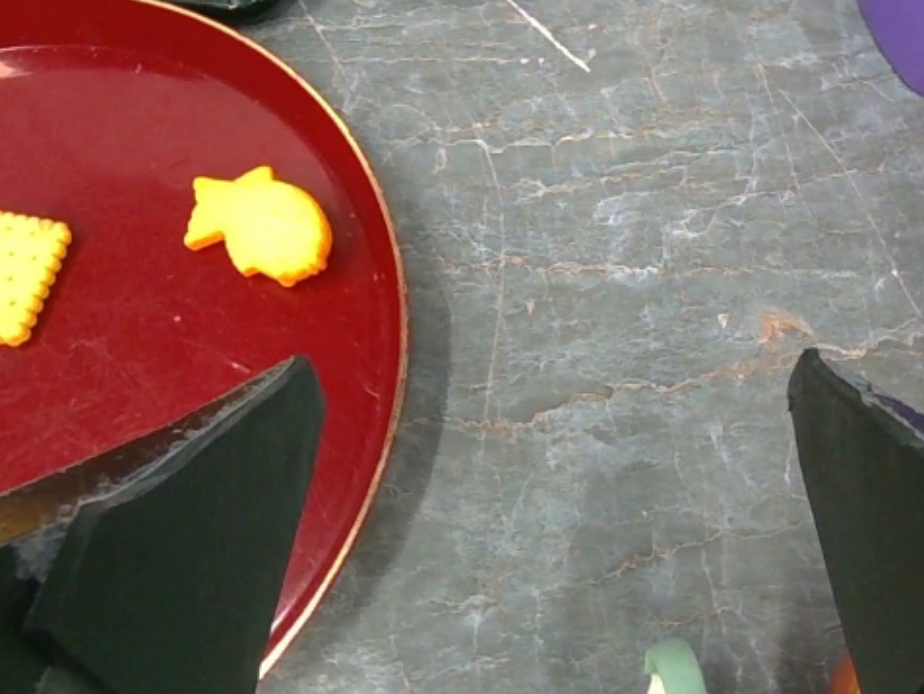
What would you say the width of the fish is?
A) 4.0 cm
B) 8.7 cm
A
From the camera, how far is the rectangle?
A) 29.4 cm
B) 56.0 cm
A
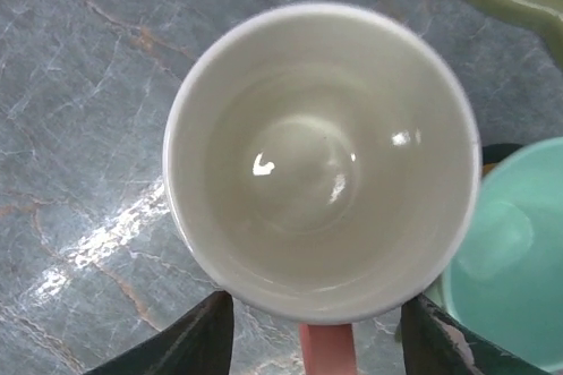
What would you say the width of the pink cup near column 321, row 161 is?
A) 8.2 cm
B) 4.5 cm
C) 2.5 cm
A
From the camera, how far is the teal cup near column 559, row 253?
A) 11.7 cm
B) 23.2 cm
B
